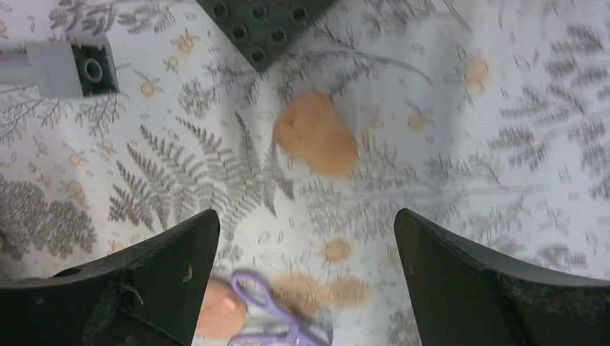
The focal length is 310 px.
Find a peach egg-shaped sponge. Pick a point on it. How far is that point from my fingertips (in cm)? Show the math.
Where the fingertips would meet: at (306, 214), depth ≈ 14.9 cm
Peach egg-shaped sponge: at (316, 142), depth ≈ 17.0 cm
Ahead = object depth - fingertip depth = 17.0 - 14.9 = 2.1 cm
Right of the fingertips ≈ 0.6 cm
Down from the fingertips ≈ -3.7 cm
Total distance = sqrt(ahead^2 + right^2 + down^2) = sqrt(2.1^2 + 0.6^2 + (-3.7)^2) = 4.3 cm
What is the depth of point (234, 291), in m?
0.255
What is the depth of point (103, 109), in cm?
21.8
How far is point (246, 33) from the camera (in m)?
0.176
